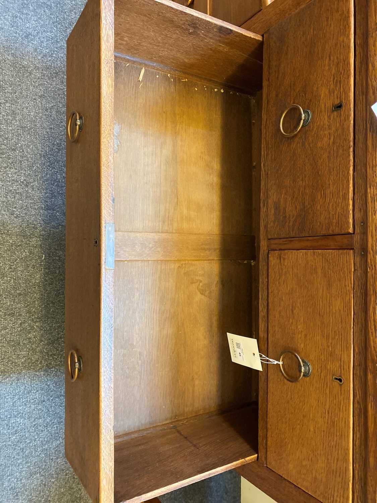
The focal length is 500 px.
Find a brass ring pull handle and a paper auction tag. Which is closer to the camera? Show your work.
Brass ring pull handle: pixel (302, 118), depth ≈ 80.7 cm
Paper auction tag: pixel (244, 351), depth ≈ 92.6 cm
Compare the depths: 80.7 < 92.6
Answer: brass ring pull handle
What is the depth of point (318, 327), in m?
0.782
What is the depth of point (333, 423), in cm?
75.8
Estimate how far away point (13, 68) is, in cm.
99.6
